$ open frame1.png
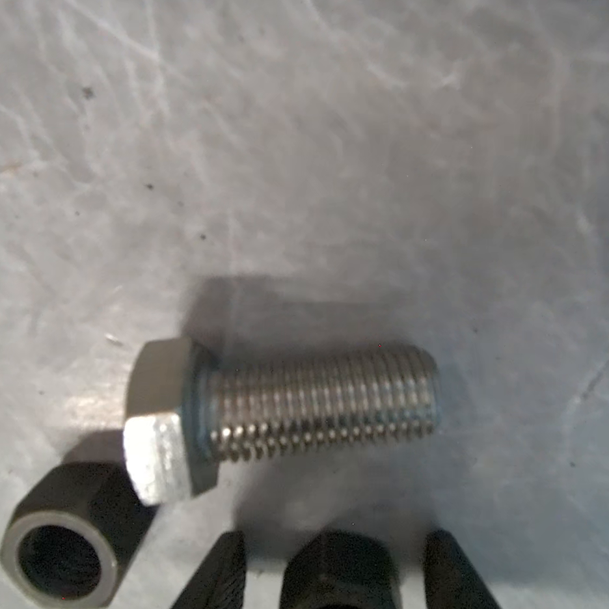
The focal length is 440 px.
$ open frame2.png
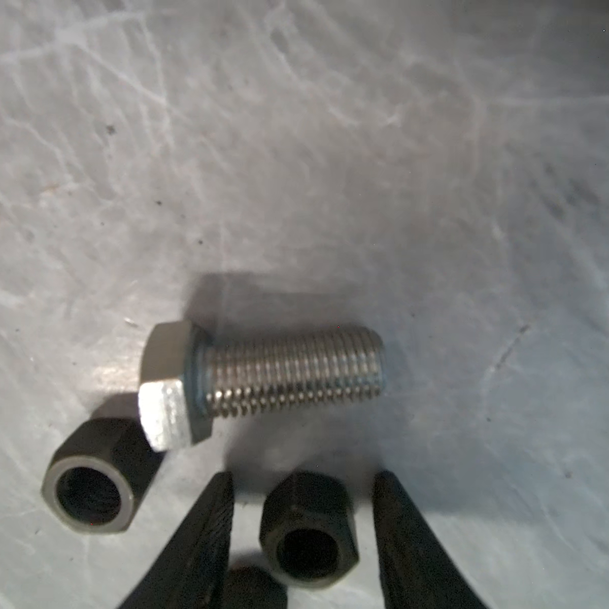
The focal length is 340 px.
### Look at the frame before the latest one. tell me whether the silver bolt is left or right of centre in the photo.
left

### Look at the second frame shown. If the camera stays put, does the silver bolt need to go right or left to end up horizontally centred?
right

